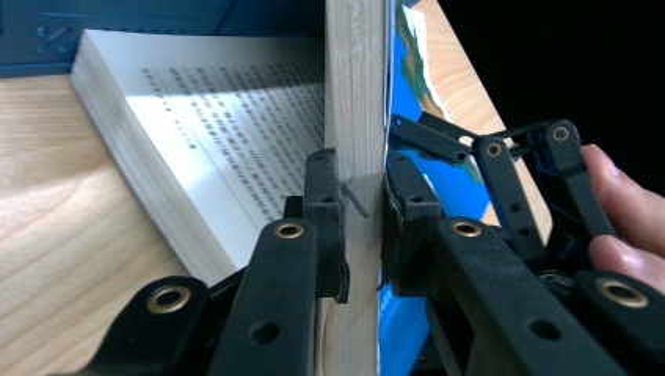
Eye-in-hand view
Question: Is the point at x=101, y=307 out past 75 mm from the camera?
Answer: Yes

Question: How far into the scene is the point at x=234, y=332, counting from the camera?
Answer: 50 mm

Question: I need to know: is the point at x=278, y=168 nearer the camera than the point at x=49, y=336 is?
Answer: No

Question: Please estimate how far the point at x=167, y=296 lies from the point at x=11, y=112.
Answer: 119 mm

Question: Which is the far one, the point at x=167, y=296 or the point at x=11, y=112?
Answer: The point at x=11, y=112

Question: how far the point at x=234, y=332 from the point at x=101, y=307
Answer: 103 mm

